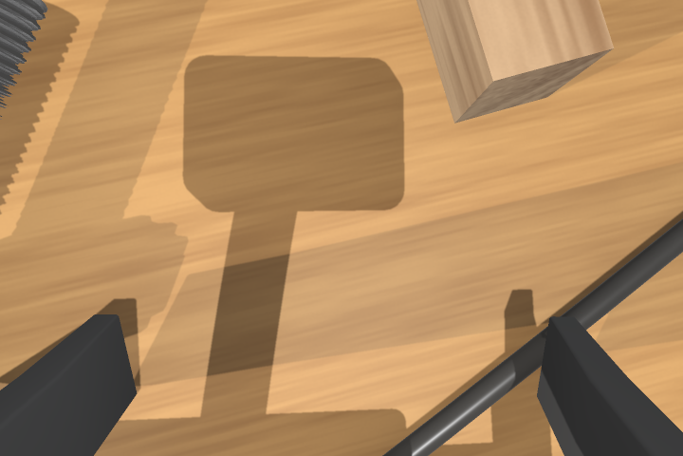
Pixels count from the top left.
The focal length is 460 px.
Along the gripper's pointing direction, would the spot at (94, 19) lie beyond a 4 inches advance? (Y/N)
N.
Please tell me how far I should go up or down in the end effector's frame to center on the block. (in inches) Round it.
up 3
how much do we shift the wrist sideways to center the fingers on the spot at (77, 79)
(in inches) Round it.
left 3
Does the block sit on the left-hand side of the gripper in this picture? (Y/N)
N.
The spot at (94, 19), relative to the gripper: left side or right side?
left
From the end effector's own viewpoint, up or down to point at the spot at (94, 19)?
up
